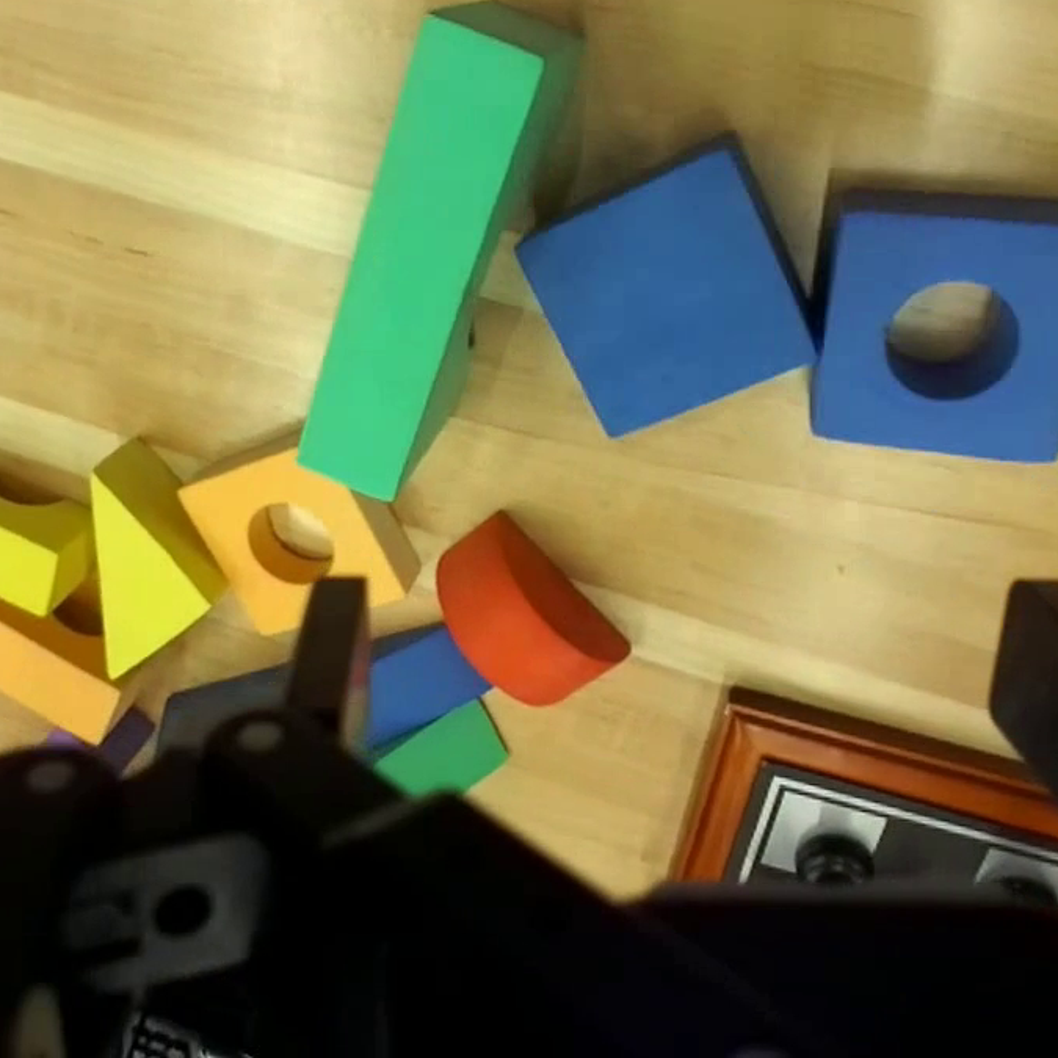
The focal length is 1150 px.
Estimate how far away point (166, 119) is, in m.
0.423
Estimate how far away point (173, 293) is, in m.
0.455
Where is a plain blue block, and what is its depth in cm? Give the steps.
Pixel: (665, 284)
Edges: (560, 341), (780, 243)
Span in the image = √((780 − 560)² + (341 − 243)²) = 241 px
Real span ≈ 7.7 cm
Depth = focal length × real span / span in the image = 1150 × 7.7 / 241 = 36.7 cm
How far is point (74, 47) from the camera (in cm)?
42.0
